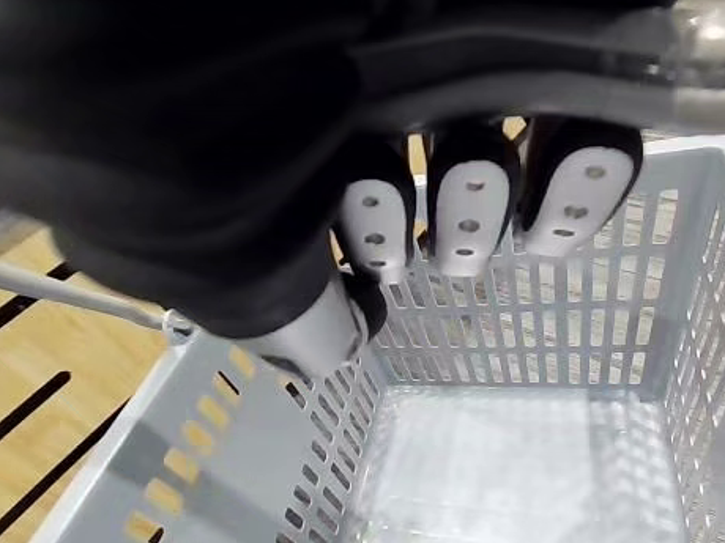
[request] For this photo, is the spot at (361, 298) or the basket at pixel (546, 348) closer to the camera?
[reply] spot at (361, 298)
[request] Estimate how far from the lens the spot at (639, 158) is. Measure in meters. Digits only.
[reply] 0.074
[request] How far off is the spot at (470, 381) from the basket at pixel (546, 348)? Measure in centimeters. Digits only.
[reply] 7.1
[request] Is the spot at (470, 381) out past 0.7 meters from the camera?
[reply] no
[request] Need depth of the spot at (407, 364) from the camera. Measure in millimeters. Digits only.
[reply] 383
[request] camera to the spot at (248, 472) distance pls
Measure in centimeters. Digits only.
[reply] 25.1
